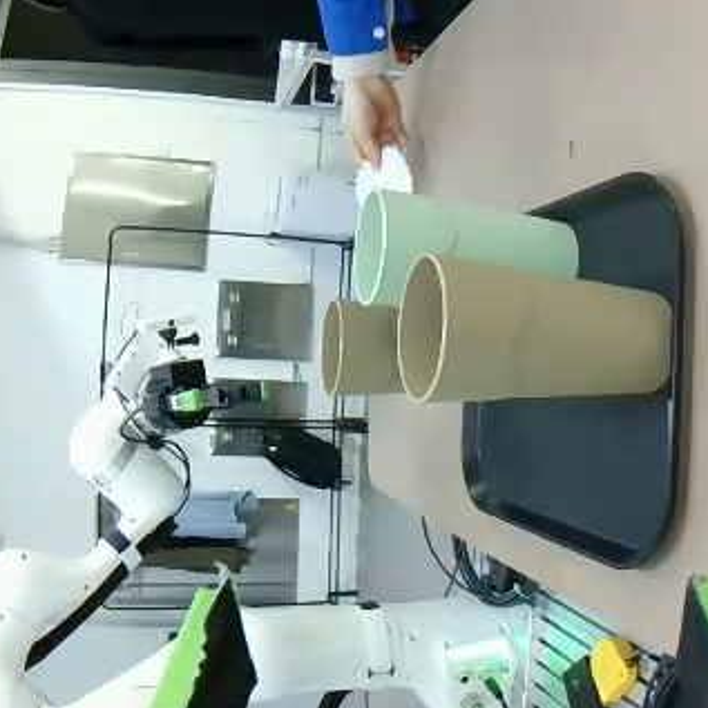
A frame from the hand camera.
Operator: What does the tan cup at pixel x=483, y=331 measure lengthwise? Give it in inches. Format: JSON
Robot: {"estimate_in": 6.6}
